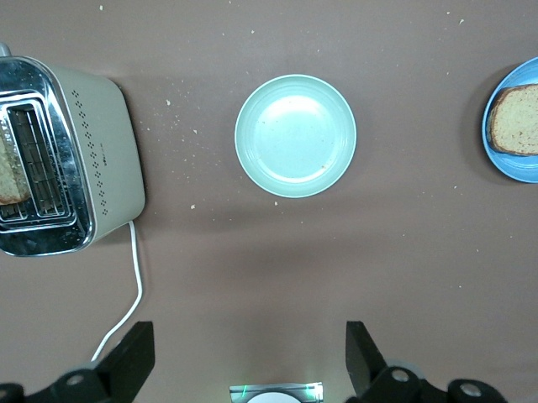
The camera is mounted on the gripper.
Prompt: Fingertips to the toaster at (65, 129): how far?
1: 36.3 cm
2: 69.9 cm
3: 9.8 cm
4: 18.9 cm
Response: 1

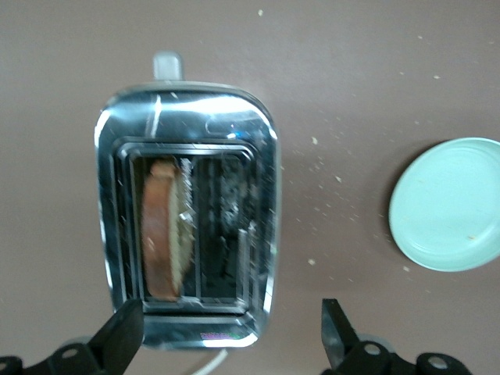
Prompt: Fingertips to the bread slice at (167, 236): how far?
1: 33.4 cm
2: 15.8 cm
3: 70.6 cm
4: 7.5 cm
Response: 4

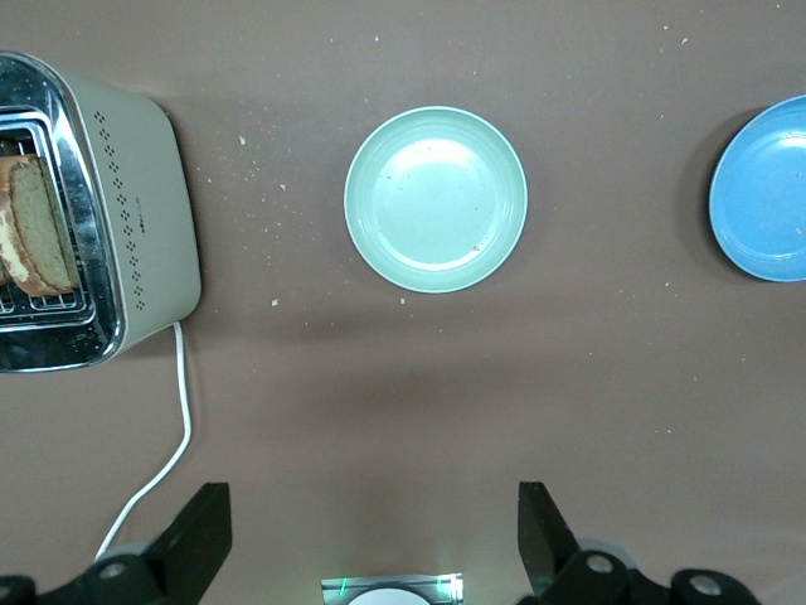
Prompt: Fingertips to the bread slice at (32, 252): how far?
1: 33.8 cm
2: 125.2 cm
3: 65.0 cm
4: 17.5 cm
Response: 1

